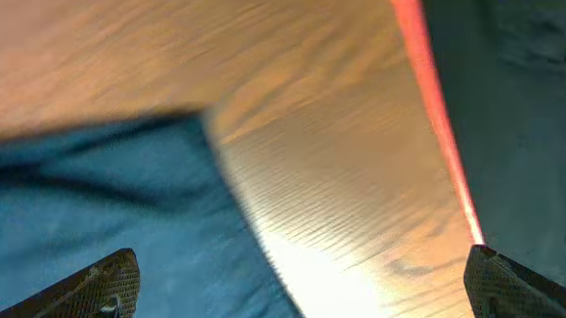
Current distance from fingertips to the dark garment at (528, 92)? A rough figure will do. Answer in a sentence. The dark garment at (528, 92) is 33 cm away.
